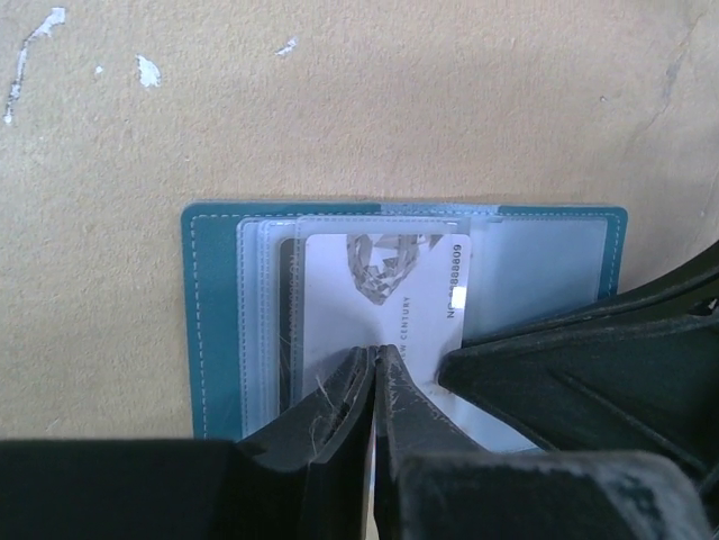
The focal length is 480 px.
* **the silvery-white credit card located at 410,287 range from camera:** 16 centimeters
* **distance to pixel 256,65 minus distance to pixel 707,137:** -6 centimeters
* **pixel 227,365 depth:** 15 centimeters
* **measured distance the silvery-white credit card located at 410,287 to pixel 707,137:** 15 centimeters
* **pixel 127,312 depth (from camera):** 14 centimeters
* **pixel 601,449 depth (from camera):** 14 centimeters
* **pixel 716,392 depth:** 13 centimeters
